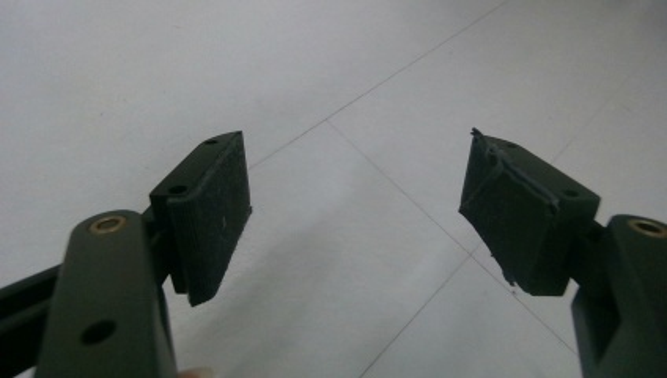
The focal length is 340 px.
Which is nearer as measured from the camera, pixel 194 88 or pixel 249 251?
pixel 249 251

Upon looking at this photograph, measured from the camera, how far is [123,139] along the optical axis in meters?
0.16

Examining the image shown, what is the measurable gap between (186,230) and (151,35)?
0.541ft

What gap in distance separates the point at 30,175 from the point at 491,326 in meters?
0.20

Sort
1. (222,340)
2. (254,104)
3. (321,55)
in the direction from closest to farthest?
(222,340), (254,104), (321,55)

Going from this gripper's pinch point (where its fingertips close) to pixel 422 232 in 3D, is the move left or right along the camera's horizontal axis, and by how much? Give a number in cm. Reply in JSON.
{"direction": "right", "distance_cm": 3.4}

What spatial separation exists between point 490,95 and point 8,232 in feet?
0.77

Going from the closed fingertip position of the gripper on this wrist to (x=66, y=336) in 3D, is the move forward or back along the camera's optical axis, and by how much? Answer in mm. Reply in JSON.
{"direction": "back", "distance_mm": 58}

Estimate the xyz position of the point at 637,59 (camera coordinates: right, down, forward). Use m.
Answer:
(0.197, -0.084, 0.219)

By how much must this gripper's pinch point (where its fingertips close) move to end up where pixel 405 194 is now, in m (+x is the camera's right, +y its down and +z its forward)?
(0.028, 0.007, 0.049)

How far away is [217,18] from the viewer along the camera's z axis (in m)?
0.20

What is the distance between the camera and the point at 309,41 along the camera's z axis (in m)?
0.20

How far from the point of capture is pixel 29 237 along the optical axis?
0.13m

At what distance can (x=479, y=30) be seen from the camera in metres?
0.22

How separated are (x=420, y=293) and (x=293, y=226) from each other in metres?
0.06

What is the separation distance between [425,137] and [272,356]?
0.399 feet

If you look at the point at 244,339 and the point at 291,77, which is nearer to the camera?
the point at 244,339

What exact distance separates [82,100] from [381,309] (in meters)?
0.17

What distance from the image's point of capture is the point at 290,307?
0.423 ft

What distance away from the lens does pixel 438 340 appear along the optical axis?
0.420 ft

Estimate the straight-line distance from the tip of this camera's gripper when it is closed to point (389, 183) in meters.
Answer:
0.06

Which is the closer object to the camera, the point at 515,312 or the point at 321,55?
the point at 515,312

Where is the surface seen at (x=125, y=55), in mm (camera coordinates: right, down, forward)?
(-111, -71, 181)

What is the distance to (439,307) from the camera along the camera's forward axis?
134 mm

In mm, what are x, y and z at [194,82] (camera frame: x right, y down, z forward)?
(-72, -55, 177)

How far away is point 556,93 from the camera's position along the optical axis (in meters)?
0.20

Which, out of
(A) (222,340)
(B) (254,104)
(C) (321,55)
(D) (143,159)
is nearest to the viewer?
(A) (222,340)
